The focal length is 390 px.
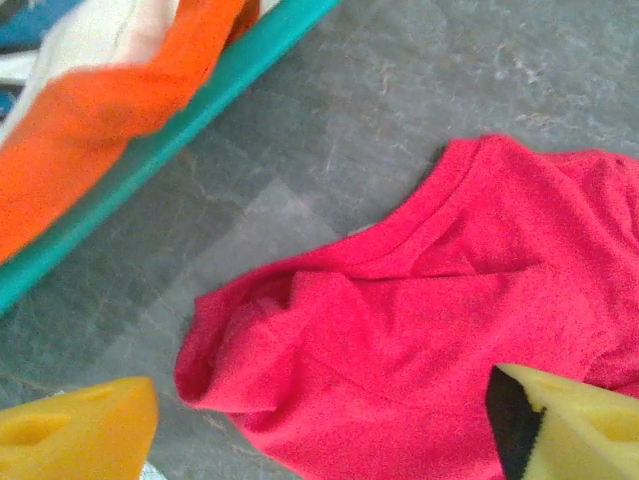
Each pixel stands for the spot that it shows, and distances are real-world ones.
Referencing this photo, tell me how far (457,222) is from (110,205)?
0.642 feet

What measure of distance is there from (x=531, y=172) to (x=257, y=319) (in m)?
0.194

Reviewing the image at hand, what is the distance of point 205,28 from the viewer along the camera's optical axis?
11.0 cm

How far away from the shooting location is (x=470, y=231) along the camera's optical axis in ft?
0.795

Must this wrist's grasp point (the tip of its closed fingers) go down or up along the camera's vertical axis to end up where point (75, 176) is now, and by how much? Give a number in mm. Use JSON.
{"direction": "up", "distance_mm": 52}

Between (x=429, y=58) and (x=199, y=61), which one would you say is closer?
(x=199, y=61)

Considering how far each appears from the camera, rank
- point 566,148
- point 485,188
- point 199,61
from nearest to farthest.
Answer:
point 199,61 → point 485,188 → point 566,148

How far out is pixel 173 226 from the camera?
22.0 centimetres

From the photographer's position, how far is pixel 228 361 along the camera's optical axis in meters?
0.180

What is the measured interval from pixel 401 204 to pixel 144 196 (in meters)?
0.152

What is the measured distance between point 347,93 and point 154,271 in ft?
0.521

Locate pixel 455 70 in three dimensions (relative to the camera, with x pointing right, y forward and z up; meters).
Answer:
(0.096, 0.265, 0.116)

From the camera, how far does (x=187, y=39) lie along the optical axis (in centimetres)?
10.8

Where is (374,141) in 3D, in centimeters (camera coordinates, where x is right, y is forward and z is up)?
(3.8, 24.8, 6.3)

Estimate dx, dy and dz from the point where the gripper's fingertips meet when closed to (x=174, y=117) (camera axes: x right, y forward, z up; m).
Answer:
(-0.044, 0.026, 0.073)

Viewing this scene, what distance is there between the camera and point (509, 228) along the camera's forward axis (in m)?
0.245

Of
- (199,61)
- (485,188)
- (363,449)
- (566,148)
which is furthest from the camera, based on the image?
(566,148)

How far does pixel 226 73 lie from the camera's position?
0.412 ft

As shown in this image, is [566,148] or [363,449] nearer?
[363,449]

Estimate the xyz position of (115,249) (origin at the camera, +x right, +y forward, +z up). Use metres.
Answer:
(-0.109, 0.213, -0.005)

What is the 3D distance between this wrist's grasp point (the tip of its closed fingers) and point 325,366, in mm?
120

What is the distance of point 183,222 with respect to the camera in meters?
0.221

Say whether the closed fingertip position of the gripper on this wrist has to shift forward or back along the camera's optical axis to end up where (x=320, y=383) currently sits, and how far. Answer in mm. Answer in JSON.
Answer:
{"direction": "forward", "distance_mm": 114}

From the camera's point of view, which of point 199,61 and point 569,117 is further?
point 569,117

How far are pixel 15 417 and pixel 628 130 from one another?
1.223ft

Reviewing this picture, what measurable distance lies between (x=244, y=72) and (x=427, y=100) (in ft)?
0.550

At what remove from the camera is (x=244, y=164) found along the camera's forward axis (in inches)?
9.10
